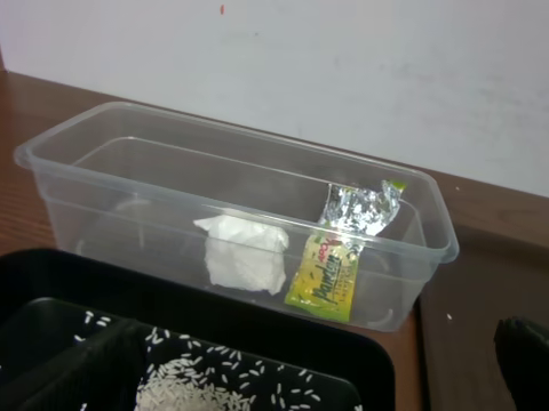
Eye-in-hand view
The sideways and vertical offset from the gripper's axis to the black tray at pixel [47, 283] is 20 centimeters left and 9 centimeters down.
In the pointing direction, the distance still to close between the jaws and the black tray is 14 centimeters.
